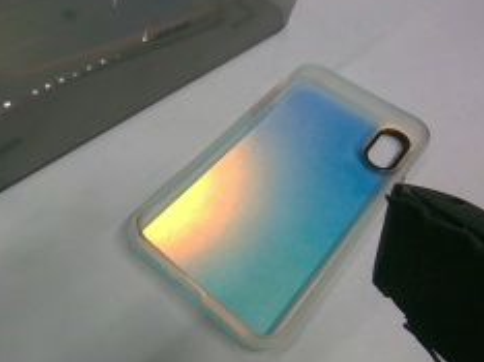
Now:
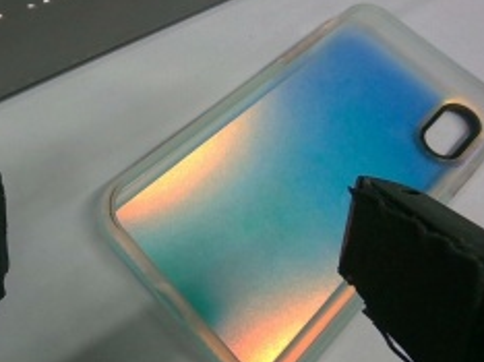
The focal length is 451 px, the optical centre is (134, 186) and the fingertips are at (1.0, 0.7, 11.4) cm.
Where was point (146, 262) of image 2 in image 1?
[169, 263]
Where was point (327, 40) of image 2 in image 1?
[285, 93]
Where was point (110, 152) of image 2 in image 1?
[134, 189]
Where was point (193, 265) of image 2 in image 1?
[204, 262]
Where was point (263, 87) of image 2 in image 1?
[241, 132]
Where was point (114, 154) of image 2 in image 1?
[137, 190]
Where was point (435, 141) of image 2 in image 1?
[376, 158]
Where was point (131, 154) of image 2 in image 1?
[149, 189]
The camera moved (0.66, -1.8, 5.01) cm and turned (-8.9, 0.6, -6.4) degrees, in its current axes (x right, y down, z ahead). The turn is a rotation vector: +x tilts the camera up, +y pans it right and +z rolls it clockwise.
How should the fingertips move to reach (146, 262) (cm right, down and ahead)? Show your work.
Same point in image 1: (169, 263)
Lens distortion: small
Without the rotation = (169, 263) rotated by (8.9, -0.6, 6.4) degrees = (159, 195)
Disparity in y = 195 - 262 = -67 px
Pixels from centre = 195 - 186 = 9 px
Depth = (focal length * move down - pixels from centre * move ahead) / disparity = (451 * (-1.8) - 9 * 5.01) / (-67) = (-811.8 - 45.09) / (-67) = -856.89 / (-67) = 12.8 cm
Right of the camera = (x - centre x) * depth / focal length = (146 - 134) * 12.8 / 451 = 0.3 cm
Down from the camera = (y - centre y) * depth / focal length = (262 - 186) * 12.8 / 451 = 2.2 cm
Offset = (right, down, depth) - fingertips = (0.3, 2.2, 12.8) - (1.0, 0.7, 11.4) = (-0.7, 1.5, 1.4) cm
Between the fingers? maybe
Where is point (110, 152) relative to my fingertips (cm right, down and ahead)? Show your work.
Same point in image 1: (134, 189)
Lens distortion: small
Without the rotation = (134, 189) rotated by (8.9, -0.6, 6.4) degrees = (133, 118)
Disparity in y = 118 - 152 = -34 px
Pixels from centre = 118 - 186 = -68 px
Depth = (focal length * move down - pixels from centre * move ahead) / disparity = (451 * (-1.8) - (-68) * 5.01) / (-34) = (-811.8 - (-340.68)) / (-34) = -471.12 / (-34) = 13.9 cm
Right of the camera = (x - centre x) * depth / focal length = (110 - 134) * 13.9 / 451 = -0.7 cm
Down from the camera = (y - centre y) * depth / focal length = (152 - 186) * 13.9 / 451 = -1.0 cm
Offset = (right, down, depth) - fingertips = (-0.7, -1.0, 13.9) - (1.0, 0.7, 11.4) = (-1.7, -1.7, 2.5) cm
Between the fingers? no
